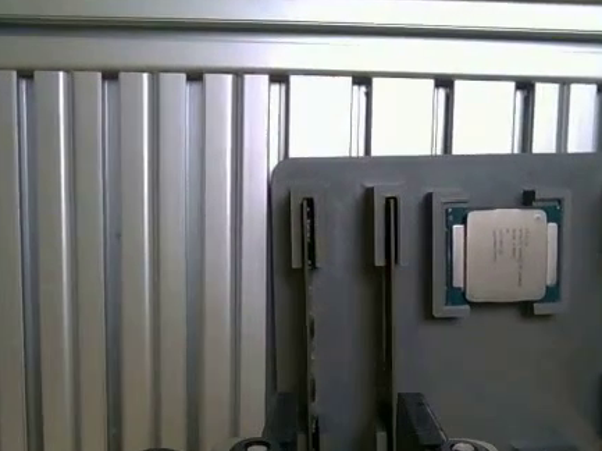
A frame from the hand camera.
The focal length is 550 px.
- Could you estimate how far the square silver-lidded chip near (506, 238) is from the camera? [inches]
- 10 inches
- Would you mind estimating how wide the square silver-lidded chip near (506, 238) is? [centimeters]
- 4 centimeters
